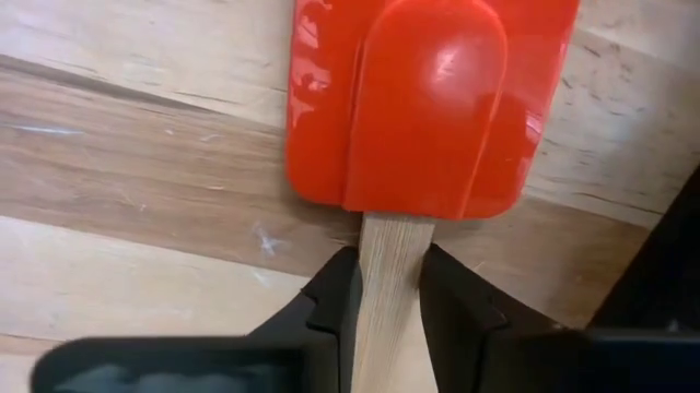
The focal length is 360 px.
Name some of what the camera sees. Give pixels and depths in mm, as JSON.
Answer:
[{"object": "red spatula", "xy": [426, 104], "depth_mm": 76}]

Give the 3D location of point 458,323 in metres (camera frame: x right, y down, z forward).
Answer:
(0.020, 0.025, 0.070)

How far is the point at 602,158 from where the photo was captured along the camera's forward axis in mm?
97

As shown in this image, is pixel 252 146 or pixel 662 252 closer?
pixel 252 146

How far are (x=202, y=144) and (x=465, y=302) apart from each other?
0.068 meters

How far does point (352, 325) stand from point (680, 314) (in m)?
0.110

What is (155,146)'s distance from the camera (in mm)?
83

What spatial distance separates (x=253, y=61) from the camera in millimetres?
78

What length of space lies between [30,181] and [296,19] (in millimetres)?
75

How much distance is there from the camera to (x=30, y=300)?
9.6 centimetres

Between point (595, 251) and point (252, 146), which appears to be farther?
point (595, 251)

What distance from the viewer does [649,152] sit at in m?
0.097

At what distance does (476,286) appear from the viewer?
2.98 inches

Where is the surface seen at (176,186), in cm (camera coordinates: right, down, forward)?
(-4.5, -0.2, 8.7)

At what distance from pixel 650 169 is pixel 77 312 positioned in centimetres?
16.8

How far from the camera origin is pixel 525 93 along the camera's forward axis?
0.256ft

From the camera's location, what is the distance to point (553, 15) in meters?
0.072
